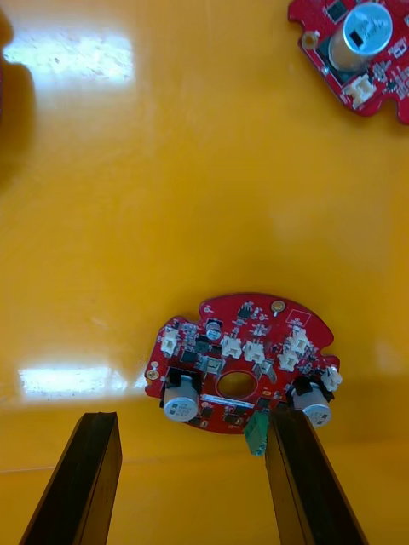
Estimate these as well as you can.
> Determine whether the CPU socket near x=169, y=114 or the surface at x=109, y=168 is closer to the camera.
Can't see any CPU socket
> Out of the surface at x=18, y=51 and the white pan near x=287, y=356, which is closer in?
Not in frame
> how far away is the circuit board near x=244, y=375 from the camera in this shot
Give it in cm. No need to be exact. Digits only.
17
